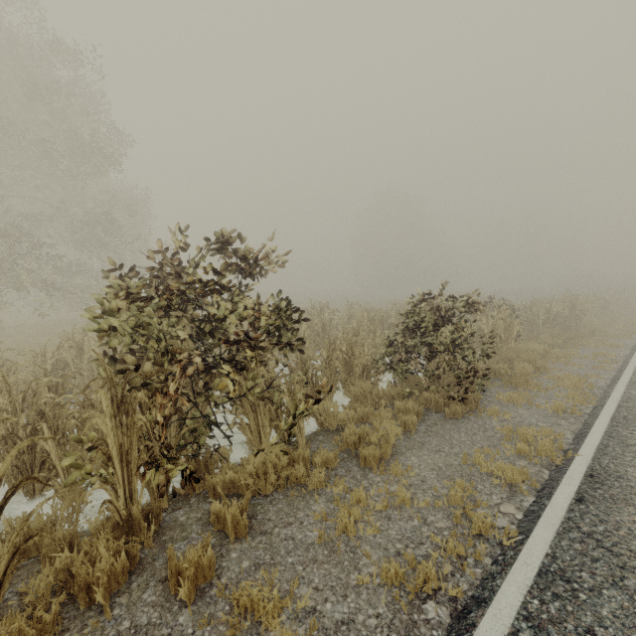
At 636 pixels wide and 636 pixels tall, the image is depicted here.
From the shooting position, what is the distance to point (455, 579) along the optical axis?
2.87 meters

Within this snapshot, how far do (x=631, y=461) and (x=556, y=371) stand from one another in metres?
5.58

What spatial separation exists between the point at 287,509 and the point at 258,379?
1.79 metres

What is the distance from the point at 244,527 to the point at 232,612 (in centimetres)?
83

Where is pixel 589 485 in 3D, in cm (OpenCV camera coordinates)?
(336, 207, 393)

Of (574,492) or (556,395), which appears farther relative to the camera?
(556,395)

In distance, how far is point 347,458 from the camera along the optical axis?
4910mm

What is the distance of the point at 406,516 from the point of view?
145 inches

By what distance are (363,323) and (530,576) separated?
9646 mm

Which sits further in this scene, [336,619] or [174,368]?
[174,368]

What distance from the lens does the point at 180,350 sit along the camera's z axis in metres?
3.59

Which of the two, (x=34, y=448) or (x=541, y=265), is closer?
(x=34, y=448)

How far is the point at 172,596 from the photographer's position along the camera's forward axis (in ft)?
9.11

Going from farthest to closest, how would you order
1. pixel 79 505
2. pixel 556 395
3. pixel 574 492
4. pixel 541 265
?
pixel 541 265 → pixel 556 395 → pixel 574 492 → pixel 79 505

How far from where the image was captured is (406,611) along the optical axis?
8.60 feet

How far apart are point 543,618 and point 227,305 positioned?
435 centimetres

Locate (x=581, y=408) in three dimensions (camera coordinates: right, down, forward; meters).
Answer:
(5.47, 1.88, 6.59)

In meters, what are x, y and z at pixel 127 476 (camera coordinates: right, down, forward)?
(-2.05, 1.71, 3.42)

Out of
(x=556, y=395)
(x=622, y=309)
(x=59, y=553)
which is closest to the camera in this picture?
(x=59, y=553)

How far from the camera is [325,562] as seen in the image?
10.1 ft

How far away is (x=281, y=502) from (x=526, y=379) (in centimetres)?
698

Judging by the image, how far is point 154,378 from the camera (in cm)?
363
